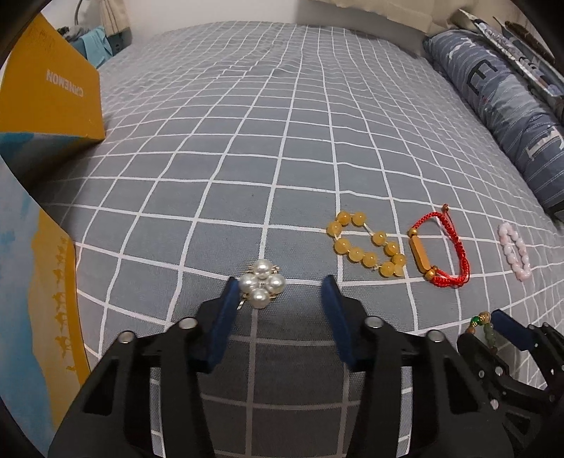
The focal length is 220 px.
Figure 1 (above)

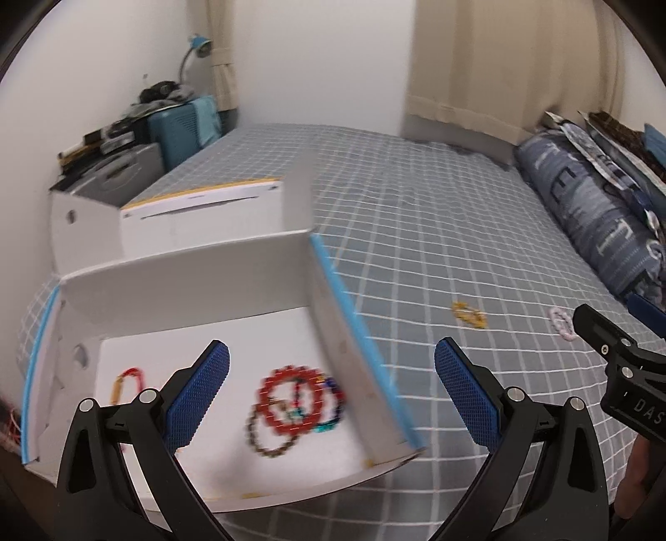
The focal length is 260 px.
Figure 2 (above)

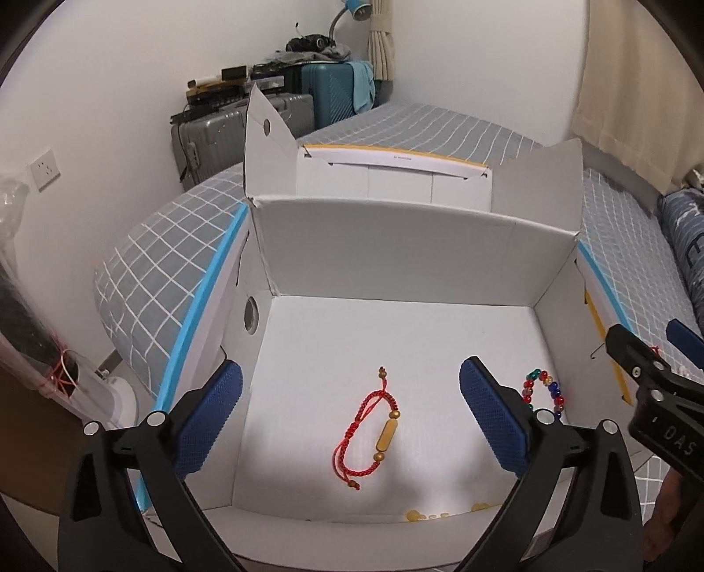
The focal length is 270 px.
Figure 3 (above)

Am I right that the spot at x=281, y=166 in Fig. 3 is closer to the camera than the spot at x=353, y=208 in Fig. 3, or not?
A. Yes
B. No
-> B
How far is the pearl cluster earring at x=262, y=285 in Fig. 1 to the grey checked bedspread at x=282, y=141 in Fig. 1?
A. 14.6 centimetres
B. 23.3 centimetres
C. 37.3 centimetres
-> A
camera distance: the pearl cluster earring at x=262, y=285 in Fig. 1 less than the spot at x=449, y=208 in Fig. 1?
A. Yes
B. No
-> A
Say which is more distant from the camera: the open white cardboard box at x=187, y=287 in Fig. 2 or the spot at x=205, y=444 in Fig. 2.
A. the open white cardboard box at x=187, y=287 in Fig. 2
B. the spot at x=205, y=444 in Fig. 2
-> A
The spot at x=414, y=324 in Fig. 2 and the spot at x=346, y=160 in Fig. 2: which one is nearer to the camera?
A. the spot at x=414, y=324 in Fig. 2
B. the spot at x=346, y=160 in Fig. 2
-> A
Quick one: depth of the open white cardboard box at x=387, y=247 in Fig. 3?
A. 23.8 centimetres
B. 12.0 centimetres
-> A
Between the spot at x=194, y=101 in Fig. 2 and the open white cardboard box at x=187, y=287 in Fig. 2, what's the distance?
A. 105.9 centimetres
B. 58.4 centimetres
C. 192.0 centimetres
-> A
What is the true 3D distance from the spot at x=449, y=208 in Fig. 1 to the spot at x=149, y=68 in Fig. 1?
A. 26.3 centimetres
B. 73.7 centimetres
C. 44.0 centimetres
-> B
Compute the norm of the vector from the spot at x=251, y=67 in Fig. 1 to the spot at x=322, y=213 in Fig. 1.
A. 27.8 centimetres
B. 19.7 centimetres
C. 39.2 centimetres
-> C
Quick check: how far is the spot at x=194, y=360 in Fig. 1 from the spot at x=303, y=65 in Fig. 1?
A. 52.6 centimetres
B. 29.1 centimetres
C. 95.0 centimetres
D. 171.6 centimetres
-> A
